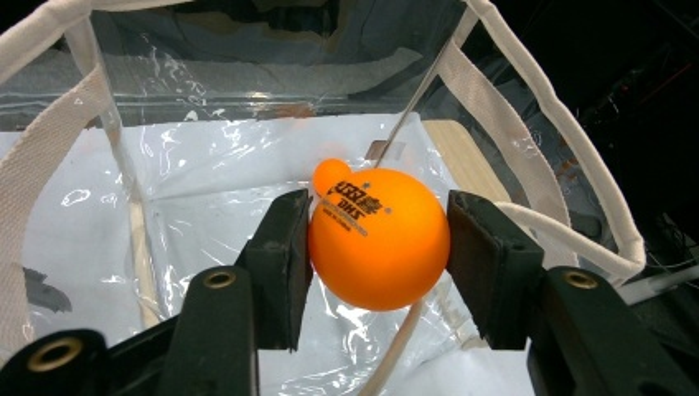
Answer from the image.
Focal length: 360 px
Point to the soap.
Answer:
Not in this picture.
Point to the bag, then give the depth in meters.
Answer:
(246, 210), 0.334 meters
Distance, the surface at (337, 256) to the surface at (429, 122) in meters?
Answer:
0.458
